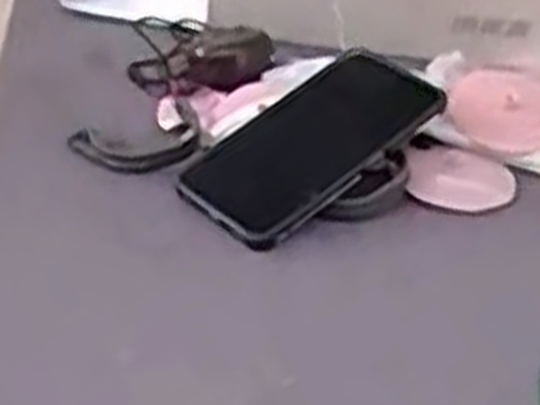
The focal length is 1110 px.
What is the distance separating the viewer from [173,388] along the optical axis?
530mm

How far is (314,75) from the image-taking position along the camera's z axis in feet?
2.382

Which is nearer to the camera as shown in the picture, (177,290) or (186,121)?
(177,290)

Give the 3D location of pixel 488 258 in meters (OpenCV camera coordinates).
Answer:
(0.125, 0.033, 0.668)

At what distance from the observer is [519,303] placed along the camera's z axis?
64.8 centimetres

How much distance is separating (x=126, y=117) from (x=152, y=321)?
21.4 centimetres

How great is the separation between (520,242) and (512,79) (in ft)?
0.448

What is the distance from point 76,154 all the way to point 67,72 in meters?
0.095

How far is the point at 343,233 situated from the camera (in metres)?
0.658

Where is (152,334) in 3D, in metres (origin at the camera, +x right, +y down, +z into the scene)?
(-0.058, 0.066, 0.552)

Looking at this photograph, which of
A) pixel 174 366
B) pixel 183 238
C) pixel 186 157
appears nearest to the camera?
pixel 174 366

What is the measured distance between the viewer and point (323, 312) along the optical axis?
0.600 meters

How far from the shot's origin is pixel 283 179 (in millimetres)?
690

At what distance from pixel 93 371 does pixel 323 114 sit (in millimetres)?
260

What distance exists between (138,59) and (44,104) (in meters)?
0.123

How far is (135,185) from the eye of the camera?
680 mm

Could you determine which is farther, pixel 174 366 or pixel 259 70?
pixel 259 70

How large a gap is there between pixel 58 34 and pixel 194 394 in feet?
1.291

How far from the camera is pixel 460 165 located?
71.5cm

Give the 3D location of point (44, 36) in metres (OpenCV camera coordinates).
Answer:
(-0.165, -0.122, 0.807)

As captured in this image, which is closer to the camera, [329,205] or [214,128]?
[329,205]

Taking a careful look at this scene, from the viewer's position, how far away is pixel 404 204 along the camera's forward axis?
682mm

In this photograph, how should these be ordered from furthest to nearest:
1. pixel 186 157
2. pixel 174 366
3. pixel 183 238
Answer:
pixel 186 157 > pixel 183 238 > pixel 174 366
